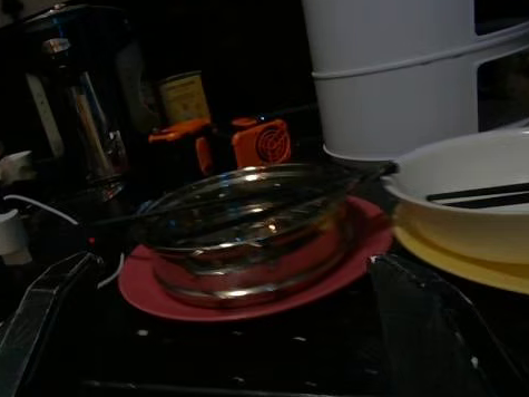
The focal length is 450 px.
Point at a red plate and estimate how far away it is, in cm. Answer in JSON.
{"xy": [140, 289], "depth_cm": 33.5}
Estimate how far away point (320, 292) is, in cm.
27.1
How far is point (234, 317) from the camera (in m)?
0.270
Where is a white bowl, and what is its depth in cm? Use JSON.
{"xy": [517, 233], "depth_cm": 24.0}
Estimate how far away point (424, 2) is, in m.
0.438
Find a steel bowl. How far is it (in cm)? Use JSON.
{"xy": [257, 261], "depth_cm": 28.0}
